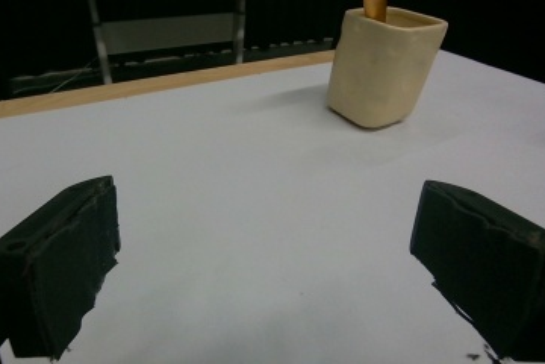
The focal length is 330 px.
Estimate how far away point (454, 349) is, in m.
0.185
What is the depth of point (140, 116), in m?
0.377
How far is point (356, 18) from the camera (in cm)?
33.3
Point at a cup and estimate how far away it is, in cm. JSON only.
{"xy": [386, 50], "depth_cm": 31.8}
